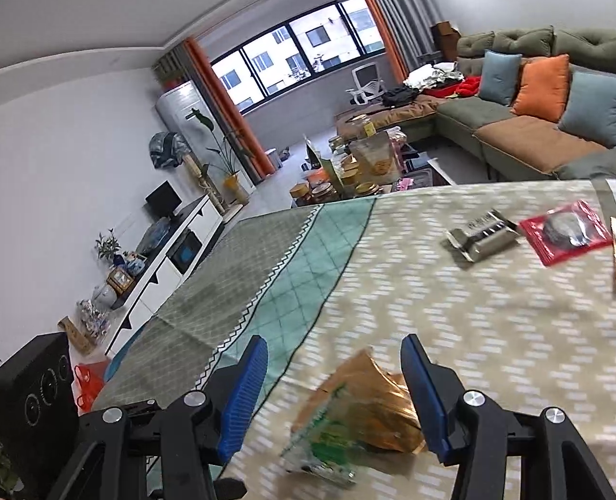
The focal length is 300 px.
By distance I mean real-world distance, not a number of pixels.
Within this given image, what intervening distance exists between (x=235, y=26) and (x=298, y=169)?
2390mm

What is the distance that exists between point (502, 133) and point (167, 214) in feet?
9.107

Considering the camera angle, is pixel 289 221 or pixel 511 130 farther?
pixel 511 130

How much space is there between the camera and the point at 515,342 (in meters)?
0.150

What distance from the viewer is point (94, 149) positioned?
2023 mm

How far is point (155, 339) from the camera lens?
0.363 meters

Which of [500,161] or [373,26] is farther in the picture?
[373,26]

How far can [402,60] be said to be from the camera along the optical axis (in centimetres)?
279.5

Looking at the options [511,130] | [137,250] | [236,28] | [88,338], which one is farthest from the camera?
[236,28]

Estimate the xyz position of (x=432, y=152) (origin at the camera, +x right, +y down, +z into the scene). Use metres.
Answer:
(0.964, -0.782, 2.088)

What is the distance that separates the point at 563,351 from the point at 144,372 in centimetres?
42.5

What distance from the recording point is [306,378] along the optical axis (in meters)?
0.211

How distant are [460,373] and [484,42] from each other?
8.557 ft

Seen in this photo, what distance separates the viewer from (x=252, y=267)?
0.371 meters

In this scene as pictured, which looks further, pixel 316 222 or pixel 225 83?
pixel 225 83

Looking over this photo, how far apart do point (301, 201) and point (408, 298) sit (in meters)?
0.990

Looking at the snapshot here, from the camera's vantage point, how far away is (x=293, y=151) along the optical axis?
4.311 m

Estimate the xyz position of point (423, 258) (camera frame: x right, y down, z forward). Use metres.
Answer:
(0.104, 0.007, 0.253)

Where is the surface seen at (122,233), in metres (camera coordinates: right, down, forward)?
(-1.571, -0.161, 2.135)

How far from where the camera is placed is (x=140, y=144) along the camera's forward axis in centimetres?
262.7

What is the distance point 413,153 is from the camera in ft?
4.108

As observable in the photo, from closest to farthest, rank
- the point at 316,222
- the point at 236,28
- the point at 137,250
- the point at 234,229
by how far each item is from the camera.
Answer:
the point at 316,222 → the point at 234,229 → the point at 137,250 → the point at 236,28

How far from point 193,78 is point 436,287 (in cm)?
388.4
